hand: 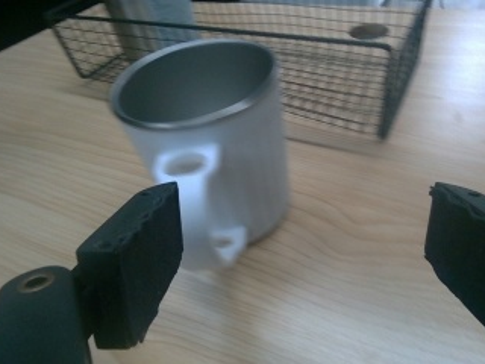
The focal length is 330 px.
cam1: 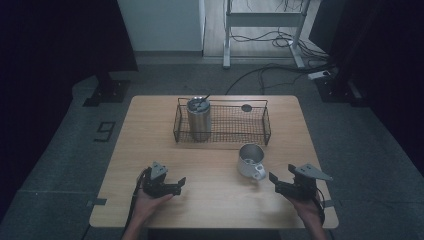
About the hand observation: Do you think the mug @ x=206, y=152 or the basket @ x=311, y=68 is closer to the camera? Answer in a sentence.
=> It's the mug.
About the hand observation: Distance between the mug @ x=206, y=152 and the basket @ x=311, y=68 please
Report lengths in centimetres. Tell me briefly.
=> About 25.6 centimetres apart.
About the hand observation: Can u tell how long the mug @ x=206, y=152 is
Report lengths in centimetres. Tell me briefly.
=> Looks like 12.9 centimetres.
